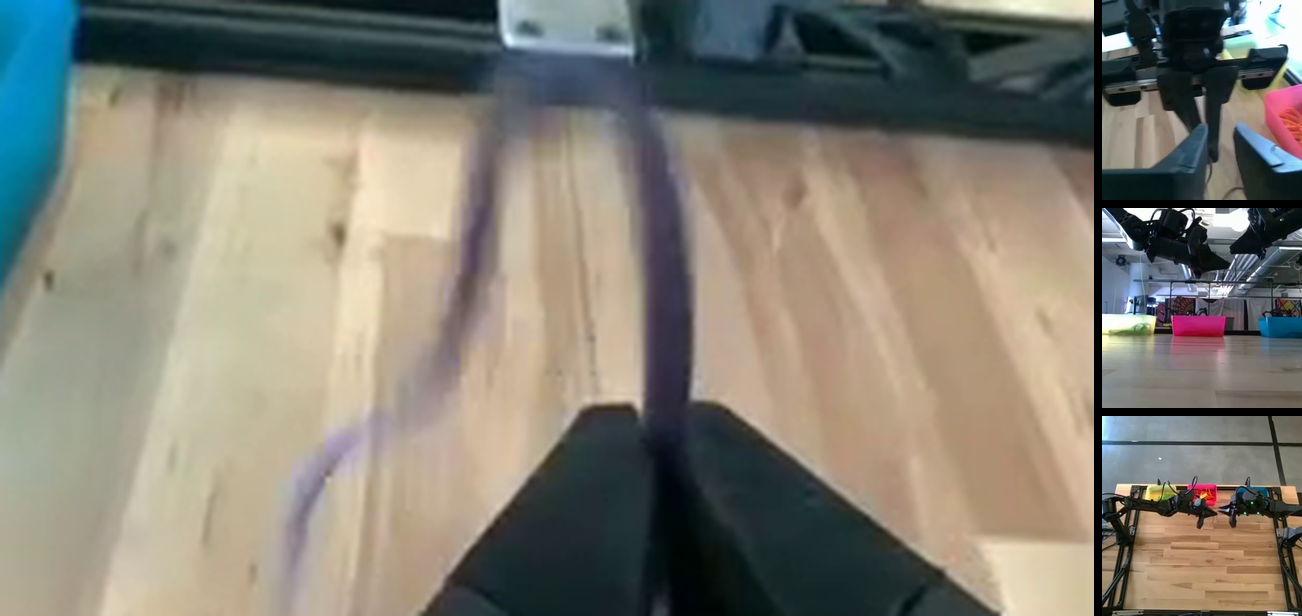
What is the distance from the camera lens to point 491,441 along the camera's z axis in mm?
377

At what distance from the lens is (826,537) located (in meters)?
0.081

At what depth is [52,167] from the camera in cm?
43.6

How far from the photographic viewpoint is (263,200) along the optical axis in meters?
0.447

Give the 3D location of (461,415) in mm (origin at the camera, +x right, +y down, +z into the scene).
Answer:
(-23, 30, 383)

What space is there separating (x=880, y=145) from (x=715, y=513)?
1.499ft

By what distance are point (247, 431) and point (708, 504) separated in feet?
0.969

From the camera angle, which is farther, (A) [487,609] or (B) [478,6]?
(B) [478,6]

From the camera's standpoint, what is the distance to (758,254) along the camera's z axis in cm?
45.6

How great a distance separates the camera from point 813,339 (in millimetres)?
427

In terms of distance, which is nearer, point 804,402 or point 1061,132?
point 804,402

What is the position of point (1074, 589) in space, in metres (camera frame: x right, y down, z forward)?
(0.138, 0.073, 0.362)

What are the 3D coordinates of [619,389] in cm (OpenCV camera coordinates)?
(2.1, 2.4, 39.9)

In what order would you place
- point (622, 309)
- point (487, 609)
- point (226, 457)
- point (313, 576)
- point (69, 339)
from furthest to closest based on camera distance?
1. point (622, 309)
2. point (69, 339)
3. point (226, 457)
4. point (313, 576)
5. point (487, 609)

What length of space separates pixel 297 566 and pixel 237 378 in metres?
0.068

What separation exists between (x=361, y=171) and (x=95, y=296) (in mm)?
105

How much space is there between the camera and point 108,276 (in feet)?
1.338

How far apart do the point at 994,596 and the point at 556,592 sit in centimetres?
31.1

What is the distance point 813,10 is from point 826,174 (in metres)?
0.082

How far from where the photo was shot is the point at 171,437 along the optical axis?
362 mm

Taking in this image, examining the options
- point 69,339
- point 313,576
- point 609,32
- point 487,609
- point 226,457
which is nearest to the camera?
point 487,609

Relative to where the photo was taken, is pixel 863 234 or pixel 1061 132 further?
pixel 1061 132

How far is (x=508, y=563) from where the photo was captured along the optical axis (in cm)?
7.7
